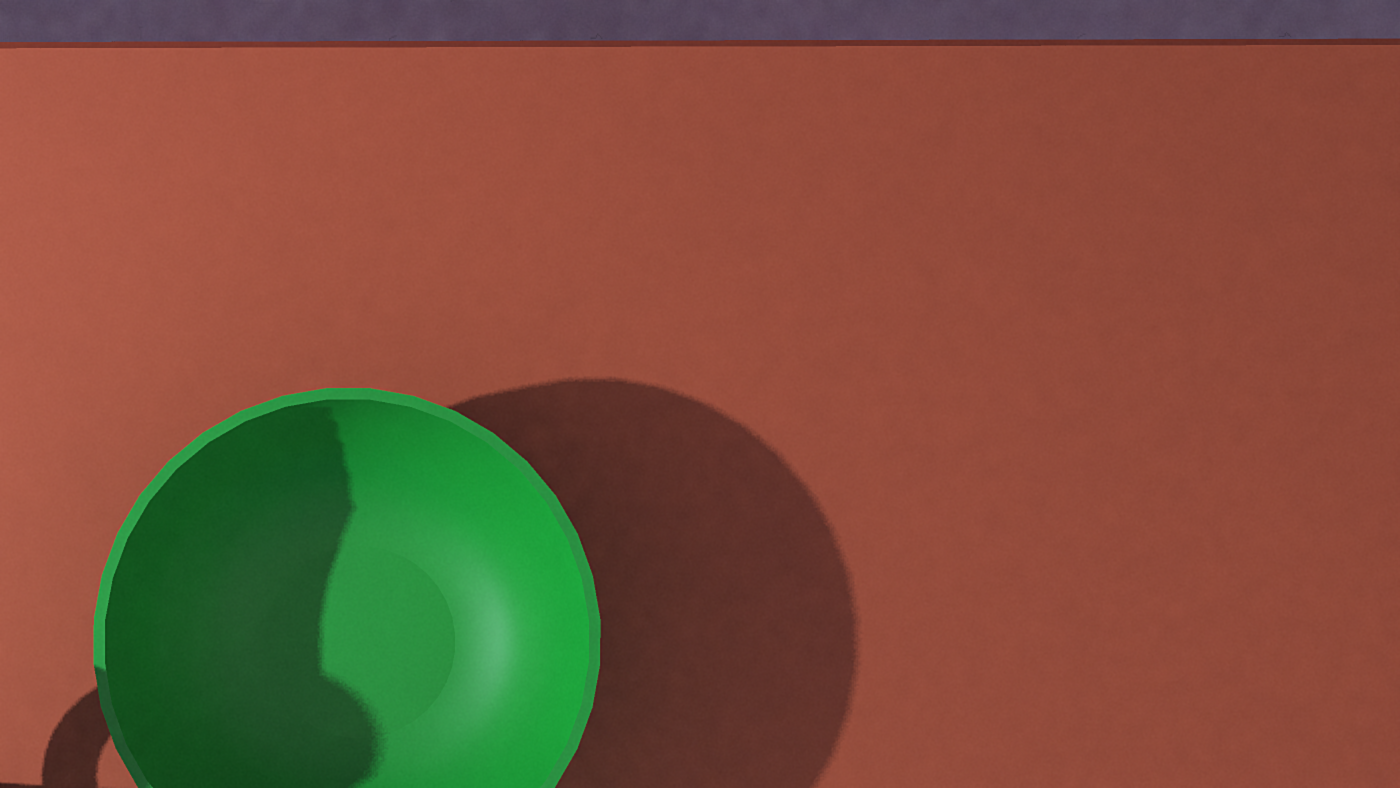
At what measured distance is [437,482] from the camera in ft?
4.386

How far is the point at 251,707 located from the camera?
4.408 feet

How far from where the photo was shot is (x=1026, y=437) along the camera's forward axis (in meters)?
1.352

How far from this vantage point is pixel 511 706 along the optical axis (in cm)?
133.6

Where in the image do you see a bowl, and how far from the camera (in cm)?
(347, 606), 134.6 cm

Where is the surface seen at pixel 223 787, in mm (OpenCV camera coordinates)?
(-128, 105, 1328)

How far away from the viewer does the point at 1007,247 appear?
1355 millimetres

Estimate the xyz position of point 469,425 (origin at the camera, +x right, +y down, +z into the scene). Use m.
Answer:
(-0.061, 0.008, 1.303)

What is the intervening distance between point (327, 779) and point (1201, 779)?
0.778 feet

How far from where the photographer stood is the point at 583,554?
130.1 cm

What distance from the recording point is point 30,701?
1.349 meters

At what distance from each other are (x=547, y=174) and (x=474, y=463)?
0.285 ft

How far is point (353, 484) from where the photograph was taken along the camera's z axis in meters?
1.342

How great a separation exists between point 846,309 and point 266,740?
197mm

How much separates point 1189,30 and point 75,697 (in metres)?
0.858
